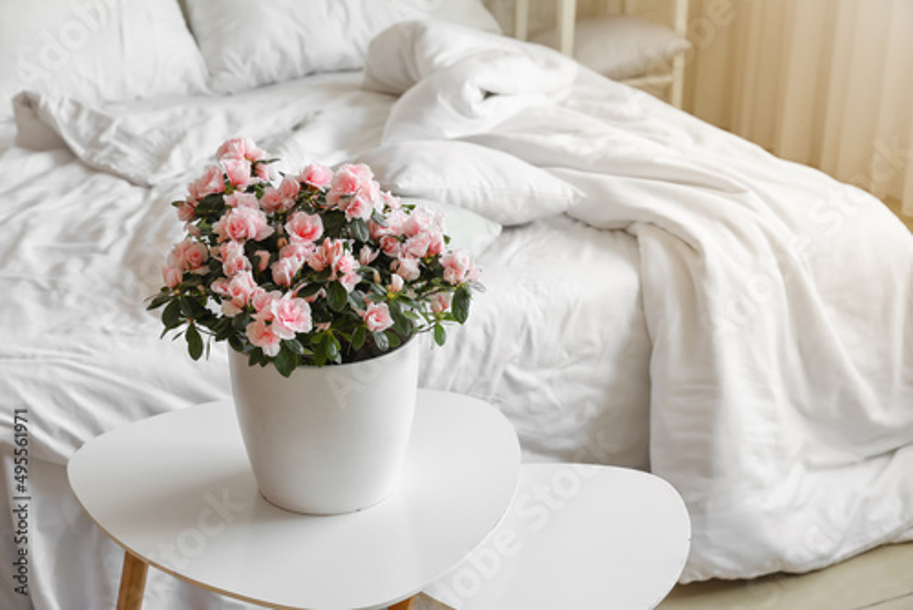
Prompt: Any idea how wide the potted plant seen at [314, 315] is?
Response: 0.9 feet

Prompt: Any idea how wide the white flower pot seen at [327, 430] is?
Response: 0.5 feet

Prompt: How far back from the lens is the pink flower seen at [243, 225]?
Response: 5.5 feet

